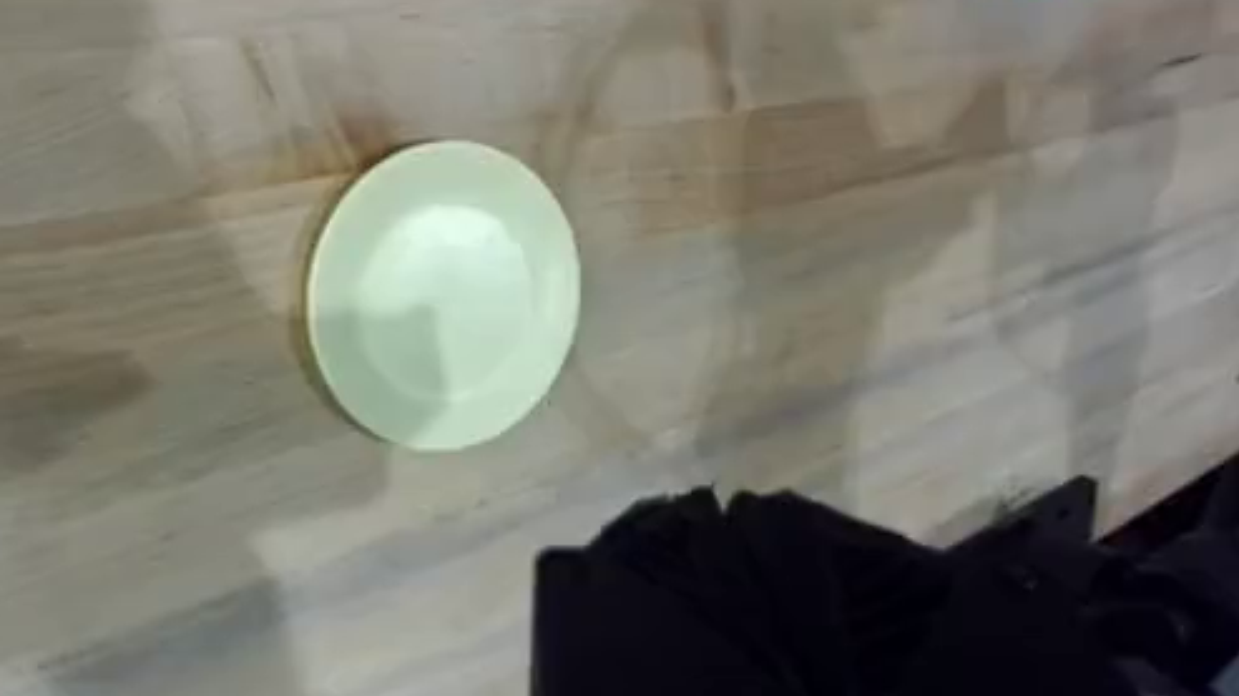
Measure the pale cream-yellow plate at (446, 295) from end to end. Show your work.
Real size ≈ 11.7 cm
Edge pixels: (413, 450), (464, 141)
Apparent size = √((464 - 413)² + (450 - 141)²) = 313 px
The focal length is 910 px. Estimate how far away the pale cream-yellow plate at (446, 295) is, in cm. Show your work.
Depth = focal length × real size / apparent size = 910 × 11.7 / 313 = 34.0 cm
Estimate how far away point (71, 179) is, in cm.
27.2
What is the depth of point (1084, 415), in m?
0.650
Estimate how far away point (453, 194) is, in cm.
33.6
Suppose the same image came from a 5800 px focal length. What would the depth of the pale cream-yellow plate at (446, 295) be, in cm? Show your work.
Depth = focal length × real size / apparent size = 5800 × 11.7 / 313 = 216.8 cm
